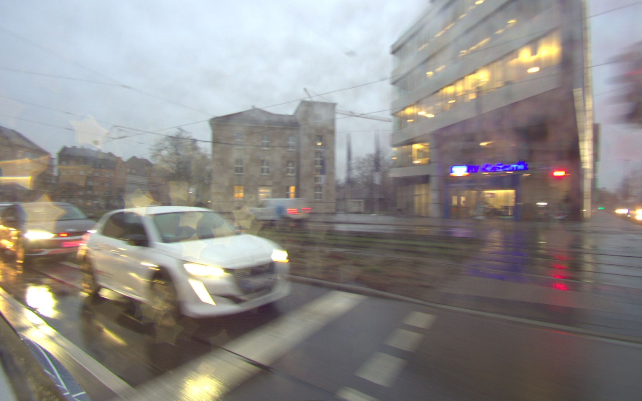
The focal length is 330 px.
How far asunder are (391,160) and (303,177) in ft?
106

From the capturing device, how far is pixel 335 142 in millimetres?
47758

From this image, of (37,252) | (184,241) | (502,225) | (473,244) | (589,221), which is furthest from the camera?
(589,221)

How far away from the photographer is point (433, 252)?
956cm

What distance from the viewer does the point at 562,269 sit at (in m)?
7.14

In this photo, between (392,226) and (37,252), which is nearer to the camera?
(37,252)

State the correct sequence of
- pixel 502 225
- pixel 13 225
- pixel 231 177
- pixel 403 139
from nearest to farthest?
pixel 13 225, pixel 502 225, pixel 403 139, pixel 231 177

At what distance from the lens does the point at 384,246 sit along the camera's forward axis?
11.4 meters

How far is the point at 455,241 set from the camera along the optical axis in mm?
13152

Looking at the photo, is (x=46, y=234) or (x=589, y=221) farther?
(x=589, y=221)

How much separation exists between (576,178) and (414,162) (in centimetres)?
1538

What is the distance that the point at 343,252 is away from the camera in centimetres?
979

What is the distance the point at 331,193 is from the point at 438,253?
124ft

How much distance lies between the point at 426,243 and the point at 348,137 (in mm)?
16831

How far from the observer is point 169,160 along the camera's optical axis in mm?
68551

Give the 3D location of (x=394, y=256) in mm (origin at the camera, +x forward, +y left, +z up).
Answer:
(8935, -2104, -1493)

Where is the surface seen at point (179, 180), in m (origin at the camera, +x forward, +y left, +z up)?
(66.07, 27.10, 3.64)

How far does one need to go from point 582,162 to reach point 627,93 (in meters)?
26.6

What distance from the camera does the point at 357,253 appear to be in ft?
30.3

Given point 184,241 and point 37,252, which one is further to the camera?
point 37,252

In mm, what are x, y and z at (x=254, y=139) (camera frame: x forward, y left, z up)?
(46500, 8626, 8175)

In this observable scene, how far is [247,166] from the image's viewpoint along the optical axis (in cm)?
4620

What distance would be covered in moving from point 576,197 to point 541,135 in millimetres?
9163
